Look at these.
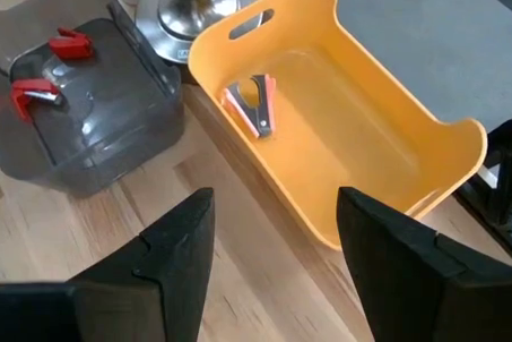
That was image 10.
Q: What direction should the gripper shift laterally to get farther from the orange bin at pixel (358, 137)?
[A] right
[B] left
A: [B]
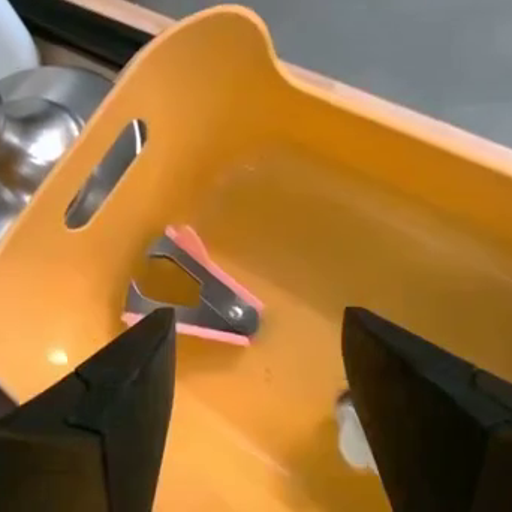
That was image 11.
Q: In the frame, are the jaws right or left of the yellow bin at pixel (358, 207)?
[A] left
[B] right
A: [A]
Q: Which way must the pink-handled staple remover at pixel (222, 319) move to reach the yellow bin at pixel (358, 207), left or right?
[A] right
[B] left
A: [A]
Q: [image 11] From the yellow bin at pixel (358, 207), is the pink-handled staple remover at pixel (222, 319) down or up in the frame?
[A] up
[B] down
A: [B]
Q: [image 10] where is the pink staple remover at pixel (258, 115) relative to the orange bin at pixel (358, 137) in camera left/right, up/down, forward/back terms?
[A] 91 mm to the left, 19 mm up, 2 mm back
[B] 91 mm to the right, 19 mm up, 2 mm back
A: [A]
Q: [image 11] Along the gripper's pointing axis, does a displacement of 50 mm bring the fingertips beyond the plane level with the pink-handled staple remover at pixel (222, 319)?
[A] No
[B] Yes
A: [A]
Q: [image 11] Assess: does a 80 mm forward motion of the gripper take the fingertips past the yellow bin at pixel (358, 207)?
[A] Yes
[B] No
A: [B]
